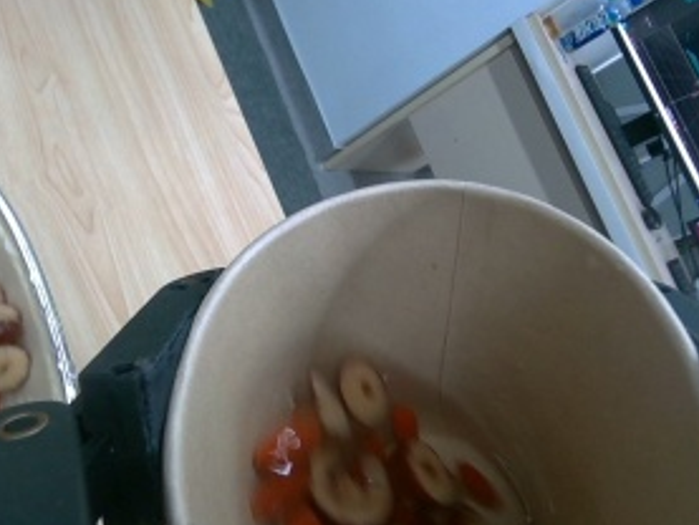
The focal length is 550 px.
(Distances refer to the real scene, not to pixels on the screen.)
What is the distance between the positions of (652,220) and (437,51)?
2.374 feet

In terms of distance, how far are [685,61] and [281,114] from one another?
1163mm

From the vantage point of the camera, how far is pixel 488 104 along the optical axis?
4.711 feet

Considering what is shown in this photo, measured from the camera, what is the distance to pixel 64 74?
1.241ft

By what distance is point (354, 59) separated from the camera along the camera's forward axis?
1.613 meters

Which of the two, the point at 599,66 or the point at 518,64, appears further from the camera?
the point at 599,66

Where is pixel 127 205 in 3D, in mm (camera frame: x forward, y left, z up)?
(374, 150, 38)

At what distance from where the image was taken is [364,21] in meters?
1.576

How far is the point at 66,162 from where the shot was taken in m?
0.352

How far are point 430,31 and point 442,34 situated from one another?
0.037 meters

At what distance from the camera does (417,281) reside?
10.0cm

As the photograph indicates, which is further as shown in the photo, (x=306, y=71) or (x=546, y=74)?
(x=306, y=71)

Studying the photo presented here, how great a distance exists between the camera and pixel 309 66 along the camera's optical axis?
1703 mm

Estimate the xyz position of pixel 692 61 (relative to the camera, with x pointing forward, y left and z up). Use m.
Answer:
(1.510, -0.961, 0.561)

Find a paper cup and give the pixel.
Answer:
[460, 384]

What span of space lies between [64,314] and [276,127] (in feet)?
4.494

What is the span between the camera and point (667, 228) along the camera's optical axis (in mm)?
1669

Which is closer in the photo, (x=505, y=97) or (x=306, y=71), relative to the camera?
(x=505, y=97)
